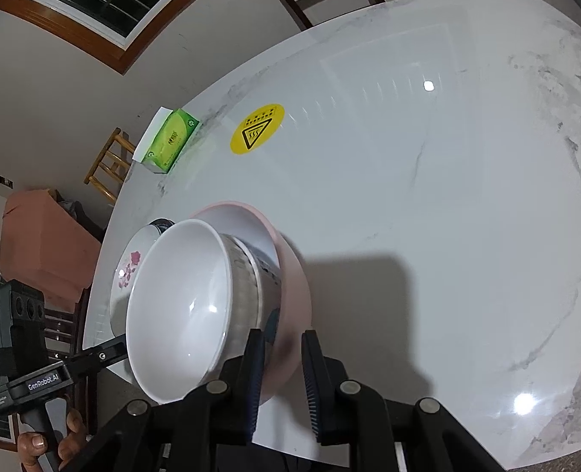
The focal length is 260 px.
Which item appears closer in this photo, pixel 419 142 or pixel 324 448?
pixel 324 448

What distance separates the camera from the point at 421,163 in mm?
195

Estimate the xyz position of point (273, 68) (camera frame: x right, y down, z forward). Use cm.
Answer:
(-3.0, -32.8, 43.4)

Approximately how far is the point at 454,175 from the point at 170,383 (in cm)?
25.9

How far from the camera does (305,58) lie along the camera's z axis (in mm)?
385

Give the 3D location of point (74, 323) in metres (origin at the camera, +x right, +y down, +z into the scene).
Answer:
(-2.050, 0.758, 1.749)

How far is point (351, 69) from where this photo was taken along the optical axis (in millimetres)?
301

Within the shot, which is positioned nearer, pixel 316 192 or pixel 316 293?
pixel 316 293

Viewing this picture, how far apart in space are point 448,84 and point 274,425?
14.44 inches

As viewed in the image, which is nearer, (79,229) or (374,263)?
(374,263)

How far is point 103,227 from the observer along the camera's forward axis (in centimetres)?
228.9

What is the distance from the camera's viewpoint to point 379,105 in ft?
0.807

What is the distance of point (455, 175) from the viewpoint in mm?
174

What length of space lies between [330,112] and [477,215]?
0.664ft

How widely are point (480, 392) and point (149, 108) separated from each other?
5.278ft

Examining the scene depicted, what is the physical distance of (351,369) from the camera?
0.161 metres

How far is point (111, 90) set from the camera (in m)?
1.011

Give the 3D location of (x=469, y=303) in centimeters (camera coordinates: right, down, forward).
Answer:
(11.6, 3.9, 13.6)

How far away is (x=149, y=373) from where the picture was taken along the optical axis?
141 millimetres

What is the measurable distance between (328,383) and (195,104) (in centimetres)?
71.0

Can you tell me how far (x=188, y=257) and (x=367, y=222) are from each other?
139mm

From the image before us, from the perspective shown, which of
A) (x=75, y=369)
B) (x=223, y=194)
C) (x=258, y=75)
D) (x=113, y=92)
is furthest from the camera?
(x=113, y=92)

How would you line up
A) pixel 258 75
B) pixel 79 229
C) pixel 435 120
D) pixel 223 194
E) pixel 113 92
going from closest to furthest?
pixel 435 120 → pixel 223 194 → pixel 258 75 → pixel 113 92 → pixel 79 229
